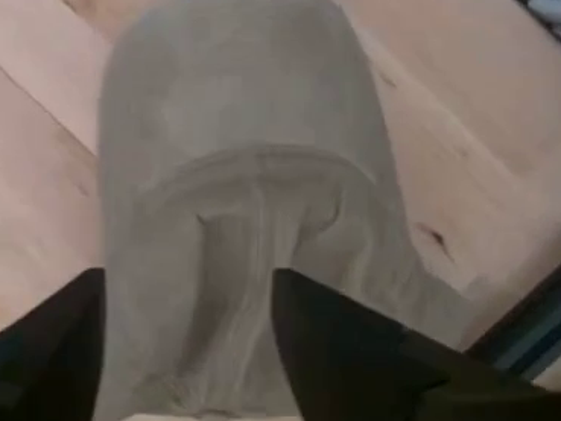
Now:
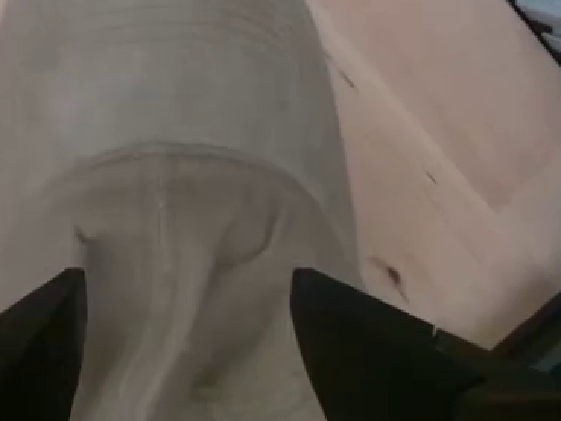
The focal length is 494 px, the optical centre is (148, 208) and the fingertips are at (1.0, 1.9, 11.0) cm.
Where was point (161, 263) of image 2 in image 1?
[258, 238]
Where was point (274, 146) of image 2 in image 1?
[338, 141]
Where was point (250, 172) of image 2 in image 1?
[320, 163]
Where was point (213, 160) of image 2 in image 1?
[292, 156]
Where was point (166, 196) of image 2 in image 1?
[260, 186]
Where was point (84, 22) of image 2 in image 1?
[186, 59]
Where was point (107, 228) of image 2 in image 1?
[217, 212]
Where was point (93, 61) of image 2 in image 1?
[196, 88]
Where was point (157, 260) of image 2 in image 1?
[255, 235]
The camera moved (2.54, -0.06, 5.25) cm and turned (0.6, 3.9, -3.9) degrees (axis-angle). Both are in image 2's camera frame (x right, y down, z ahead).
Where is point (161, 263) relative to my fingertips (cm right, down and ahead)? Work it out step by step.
In image 1: (258, 238)
Lens distortion: small
With the camera's turn undone = (258, 238) rotated by (-0.6, -3.9, 3.9) degrees = (221, 249)
Disparity in x = 221 - 161 = 60 px
Pixels from centre = 221 - 148 = 73 px
Depth = (focal length × move right - pixels from centre × move ahead) / disparity = (494 × 2.54 - 73 × 5.25) / 60 = (1254.76 - 383.25) / 60 = 871.51 / 60 = 14.5 cm
Right of the camera = (x - centre x) × depth / focal length = (161 - 148) × 14.5 / 494 = 0.4 cm
Down from the camera = (y - centre y) × depth / focal length = (263 - 208) × 14.5 / 494 = 1.6 cm
From the fingertips = (right, down, depth) - fingertips = (0.4, 1.6, 14.5) - (1.0, 1.9, 11.0) = (-0.6, -0.3, 3.5) cm
Would the fingertips close on that exact spot? no
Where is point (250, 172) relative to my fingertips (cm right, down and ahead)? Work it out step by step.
In image 1: (320, 163)
Lens distortion: small
With the camera's turn undone = (320, 163) rotated by (-0.6, -3.9, 3.9) degrees = (285, 180)
Disparity in x = 285 - 250 = 35 px
Pixels from centre = 285 - 148 = 137 px
Depth = (focal length × move right - pixels from centre × move ahead) / disparity = (494 × 2.54 - 137 × 5.25) / 35 = (1254.76 - 719.25) / 35 = 535.51 / 35 = 15.3 cm
Right of the camera = (x - centre x) × depth / focal length = (250 - 148) × 15.3 / 494 = 3.2 cm
Down from the camera = (y - centre y) × depth / focal length = (172 - 208) × 15.3 / 494 = -1.1 cm
From the fingertips = (right, down, depth) - fingertips = (3.2, -1.1, 15.3) - (1.0, 1.9, 11.0) = (2.2, -3.0, 4.3) cm
Would the fingertips close on that exact spot? no
